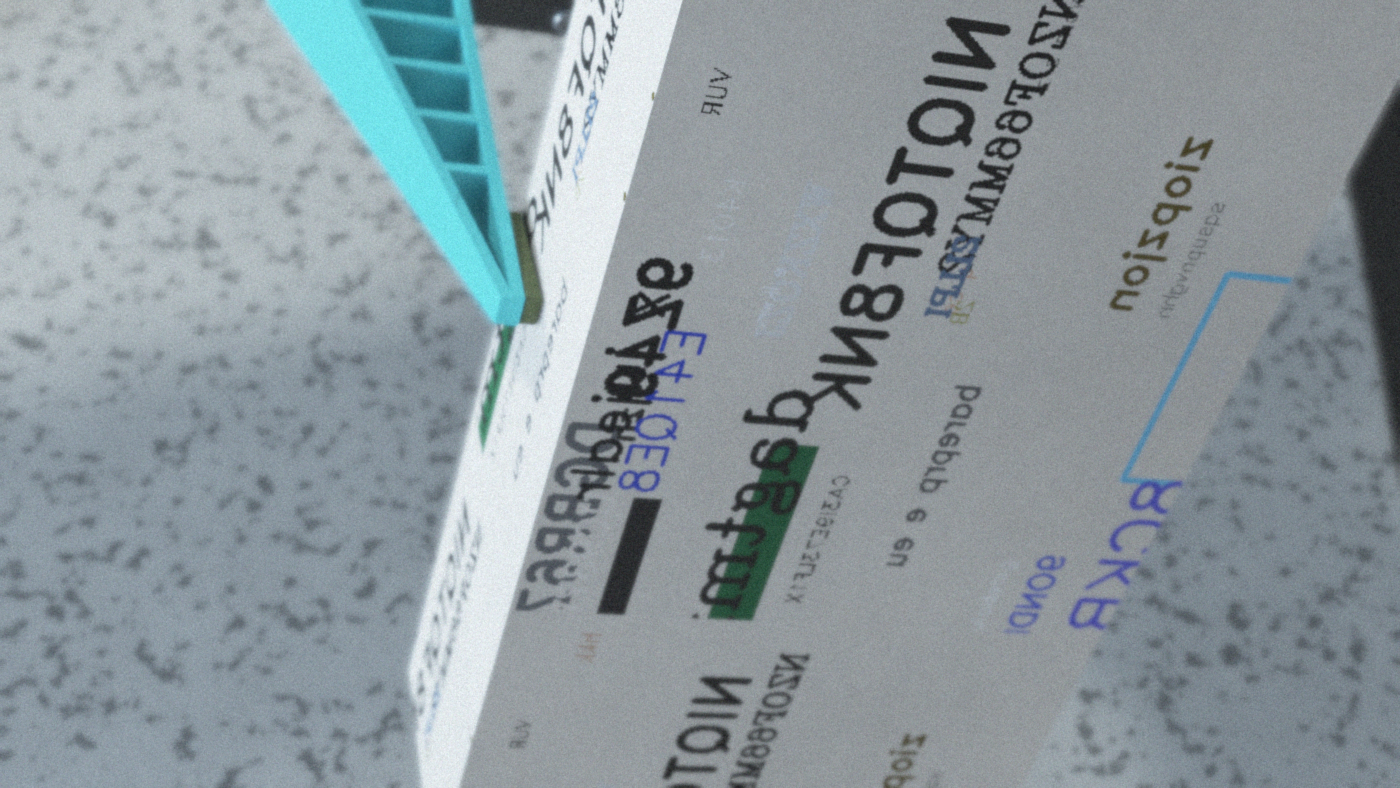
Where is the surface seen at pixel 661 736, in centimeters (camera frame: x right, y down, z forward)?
(-0.5, 4.7, 27.7)

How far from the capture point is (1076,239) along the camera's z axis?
9.24 inches

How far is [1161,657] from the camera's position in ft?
1.49

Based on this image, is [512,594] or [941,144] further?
[512,594]

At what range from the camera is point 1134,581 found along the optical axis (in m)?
0.47

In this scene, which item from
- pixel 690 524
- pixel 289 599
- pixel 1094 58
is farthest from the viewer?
pixel 289 599

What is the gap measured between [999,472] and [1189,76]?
59 mm

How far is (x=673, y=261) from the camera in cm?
22.5

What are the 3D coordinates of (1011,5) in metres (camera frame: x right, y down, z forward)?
(0.033, -0.041, 0.212)

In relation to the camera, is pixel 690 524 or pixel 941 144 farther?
pixel 690 524

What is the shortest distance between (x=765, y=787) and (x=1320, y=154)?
11.8 cm

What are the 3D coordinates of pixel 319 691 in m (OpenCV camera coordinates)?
(-0.084, 0.065, 0.446)

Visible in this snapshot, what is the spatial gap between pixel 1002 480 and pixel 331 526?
25.4 cm

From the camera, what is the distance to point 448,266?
0.54m

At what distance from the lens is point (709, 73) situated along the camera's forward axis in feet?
0.69

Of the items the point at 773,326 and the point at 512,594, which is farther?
the point at 512,594

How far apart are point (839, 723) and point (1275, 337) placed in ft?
0.91

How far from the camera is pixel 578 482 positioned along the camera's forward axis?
0.801 feet

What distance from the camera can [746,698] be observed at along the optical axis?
0.28 metres

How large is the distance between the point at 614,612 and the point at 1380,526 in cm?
27.8

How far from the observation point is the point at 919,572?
26.6 cm

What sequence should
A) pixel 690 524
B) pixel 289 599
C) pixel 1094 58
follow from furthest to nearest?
pixel 289 599 → pixel 690 524 → pixel 1094 58

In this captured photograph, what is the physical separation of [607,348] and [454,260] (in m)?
0.04
